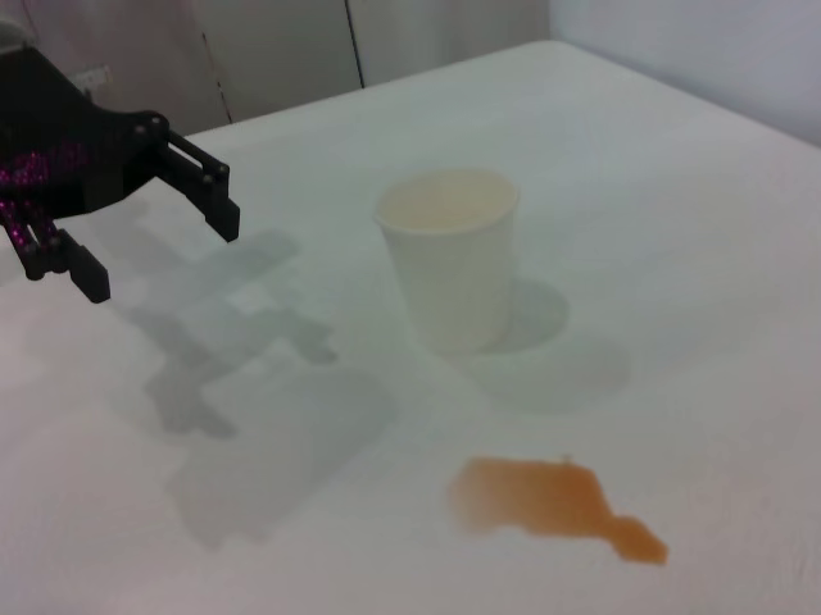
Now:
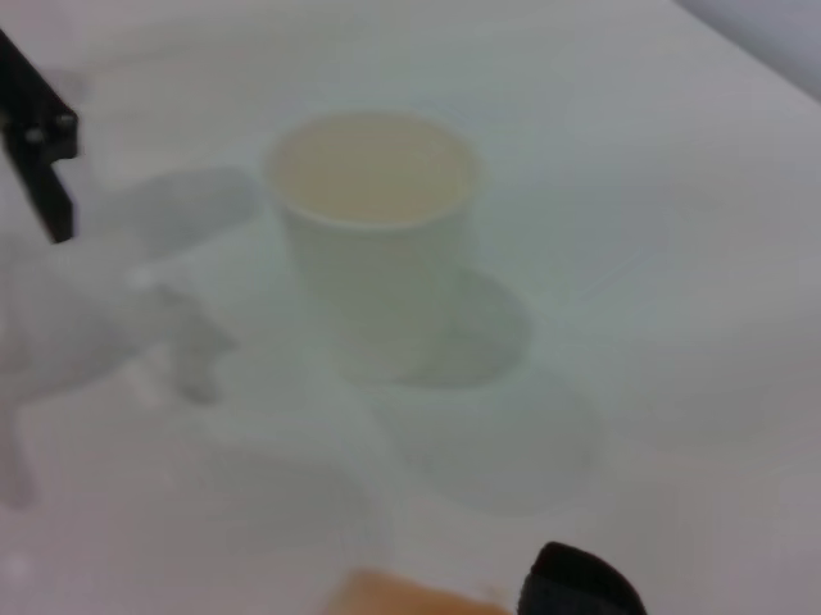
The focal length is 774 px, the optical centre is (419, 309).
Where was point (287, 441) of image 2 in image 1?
[407, 396]
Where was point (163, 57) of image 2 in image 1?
[256, 172]
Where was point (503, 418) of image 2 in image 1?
[559, 362]
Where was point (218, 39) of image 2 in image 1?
[294, 153]
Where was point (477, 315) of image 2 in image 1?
[529, 302]
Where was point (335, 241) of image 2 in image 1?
[425, 241]
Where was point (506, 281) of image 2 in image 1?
[546, 278]
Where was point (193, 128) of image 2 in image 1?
[290, 215]
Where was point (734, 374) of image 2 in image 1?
[727, 312]
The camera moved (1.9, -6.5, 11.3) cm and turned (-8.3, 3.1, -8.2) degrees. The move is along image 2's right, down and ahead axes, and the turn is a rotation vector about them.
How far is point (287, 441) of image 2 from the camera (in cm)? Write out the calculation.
Same point in image 1: (407, 396)
Lens distortion: small
With the camera's turn undone = (407, 396) rotated by (8.3, -3.1, 8.2) degrees = (361, 278)
Parallax in y = 278 - 441 = -163 px
Pixels from centre = 278 - 309 = -31 px
Depth = (focal length * move down - pixels from centre * move ahead) / parallax = (774 * (-6.5) - (-31) * 11.3) / (-163) = (-5031 - (-350.3)) / (-163) = -4680.7 / (-163) = 28.7 cm
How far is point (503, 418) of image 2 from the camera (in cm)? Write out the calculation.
Same point in image 1: (559, 362)
Lens distortion: small
With the camera's turn undone = (559, 362) rotated by (8.3, -3.1, 8.2) degrees = (515, 266)
Parallax in y = 266 - 418 = -152 px
Pixels from centre = 266 - 309 = -43 px
Depth = (focal length * move down - pixels from centre * move ahead) / parallax = (774 * (-6.5) - (-43) * 11.3) / (-152) = (-5031 - (-485.9)) / (-152) = -4545.1 / (-152) = 29.9 cm
